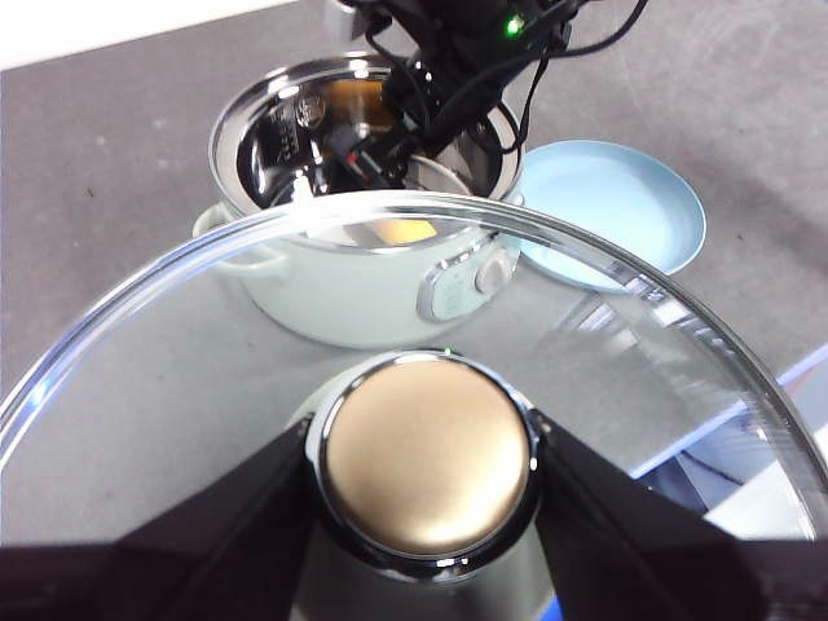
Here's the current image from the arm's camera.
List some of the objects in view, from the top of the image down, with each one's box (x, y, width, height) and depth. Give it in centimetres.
- white cooking pot: [193, 54, 330, 294]; 39.7 cm
- light blue plate: [507, 140, 199, 151]; 60.5 cm

